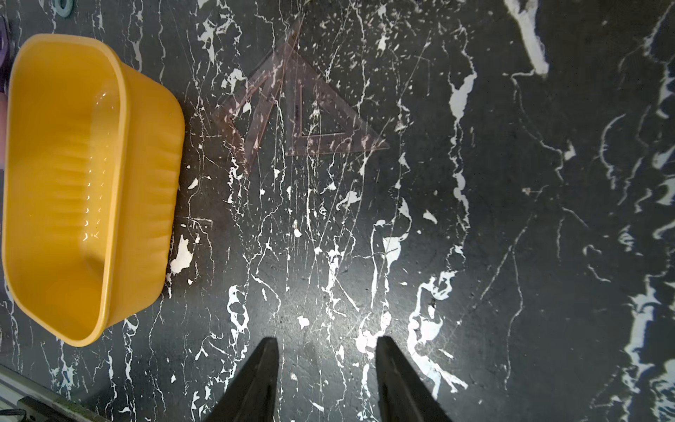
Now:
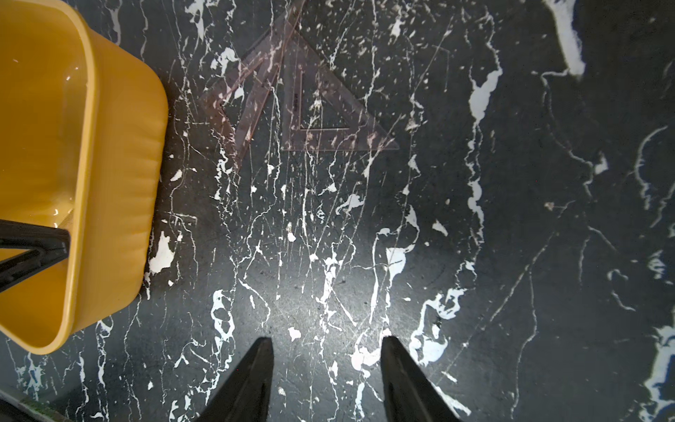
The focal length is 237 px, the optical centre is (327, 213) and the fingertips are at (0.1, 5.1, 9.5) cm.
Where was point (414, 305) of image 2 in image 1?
[411, 288]
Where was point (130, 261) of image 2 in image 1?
[153, 262]
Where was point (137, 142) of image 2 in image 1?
[159, 156]
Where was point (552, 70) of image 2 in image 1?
[520, 71]
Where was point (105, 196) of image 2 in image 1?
[133, 204]
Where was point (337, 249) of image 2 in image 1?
[339, 242]
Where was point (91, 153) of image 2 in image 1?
[122, 166]
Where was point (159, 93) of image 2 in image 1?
[177, 112]
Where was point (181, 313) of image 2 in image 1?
[200, 309]
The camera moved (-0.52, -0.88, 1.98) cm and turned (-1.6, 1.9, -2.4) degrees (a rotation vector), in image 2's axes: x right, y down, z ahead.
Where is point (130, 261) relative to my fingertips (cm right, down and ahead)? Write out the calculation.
Match in image 1: (153, 262)
Lens distortion: small, but non-square pixels can throw off triangulation
Depth ≈ 21.3 cm
Right of the camera ≈ -17.8 cm
Down from the camera ≈ 4.0 cm
Offset = (right, down, depth) - fingertips = (-17.8, 4.0, 21.3) - (0.1, 5.1, 9.5) = (-17.9, -1.1, 11.8) cm
Between the fingers? no
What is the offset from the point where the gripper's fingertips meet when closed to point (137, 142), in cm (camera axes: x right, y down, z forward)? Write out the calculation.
Match in image 1: (159, 156)
Lens distortion: small, but non-square pixels can throw off triangulation
Depth ≈ 19.2 cm
Right of the camera ≈ -15.5 cm
Down from the camera ≈ -5.4 cm
Offset = (right, down, depth) - fingertips = (-15.5, -5.4, 19.2) - (0.1, 5.1, 9.5) = (-15.6, -10.5, 9.7) cm
Between the fingers? no
